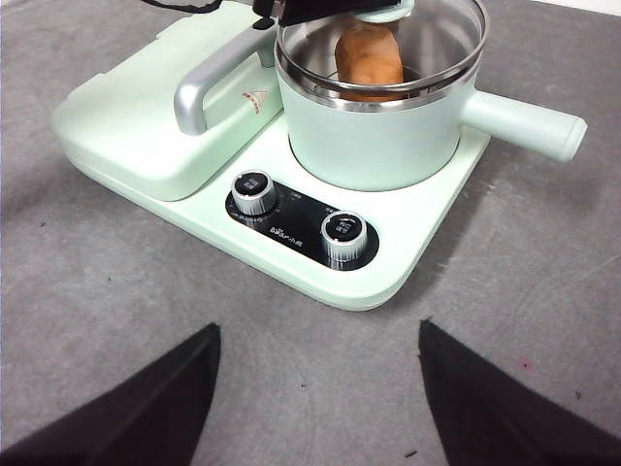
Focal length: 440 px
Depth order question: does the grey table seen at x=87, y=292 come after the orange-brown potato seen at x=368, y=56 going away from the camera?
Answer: yes
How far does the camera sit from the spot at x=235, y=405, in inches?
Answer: around 12.4 in
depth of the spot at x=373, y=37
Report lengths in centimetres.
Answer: around 33.2 cm
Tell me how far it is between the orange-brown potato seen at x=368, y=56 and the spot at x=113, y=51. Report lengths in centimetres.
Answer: around 45.6 cm
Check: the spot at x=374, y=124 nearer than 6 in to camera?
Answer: no
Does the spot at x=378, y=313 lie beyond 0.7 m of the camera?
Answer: no
